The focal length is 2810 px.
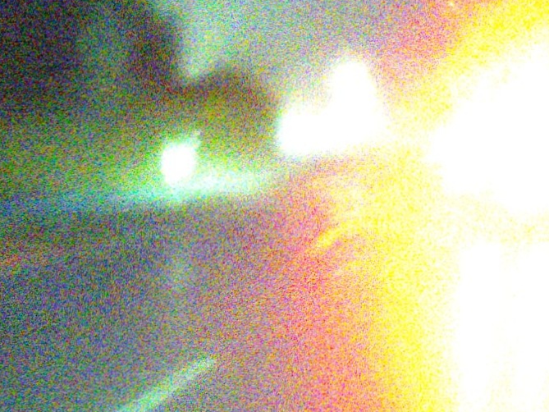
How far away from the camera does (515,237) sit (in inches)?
1278

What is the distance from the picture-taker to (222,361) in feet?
53.8

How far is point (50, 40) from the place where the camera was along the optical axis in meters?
76.0

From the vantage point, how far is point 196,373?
15734 millimetres

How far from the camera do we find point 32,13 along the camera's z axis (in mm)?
76291

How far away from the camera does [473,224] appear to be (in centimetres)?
3244

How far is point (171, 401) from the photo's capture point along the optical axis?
14526 mm

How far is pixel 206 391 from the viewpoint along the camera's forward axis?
50.0 ft
